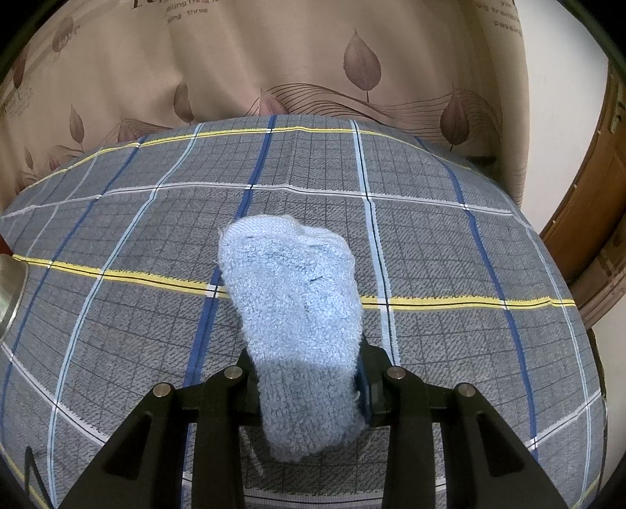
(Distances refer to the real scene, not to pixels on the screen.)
line length point (x=425, y=331) to point (x=134, y=142) = 441 mm.
depth at point (x=504, y=285) = 152 mm.
3D dist point (x=461, y=201) to point (x=504, y=285) = 99 mm.
point (x=461, y=201) camera range = 207 mm.
